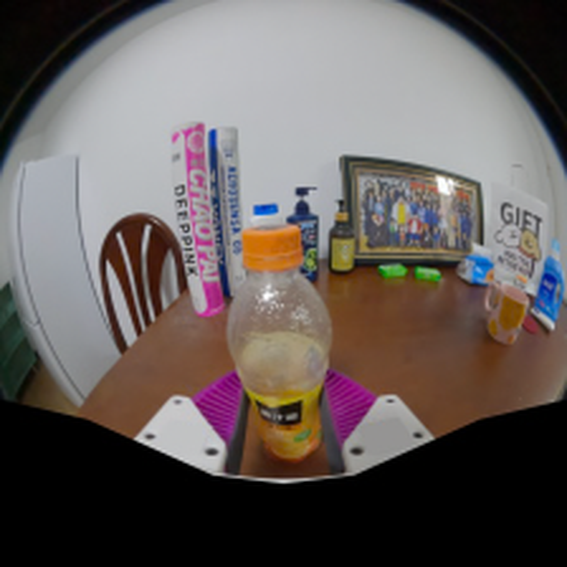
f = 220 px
deeper object, the desk at (406, 330) vs the orange-capped bottle at (279, 342): The desk
sensor-to-spot at pixel (386, 183) distance: 610 mm
the spot at pixel (416, 213) vs the spot at pixel (287, 393) closest: The spot at pixel (287, 393)
the spot at pixel (454, 188) camera depth: 579 mm
distance camera to the spot at pixel (439, 423): 167 mm
distance from the desk at (406, 330) to the spot at pixel (269, 201): 562 mm
estimated depth of the spot at pixel (269, 201): 695 mm
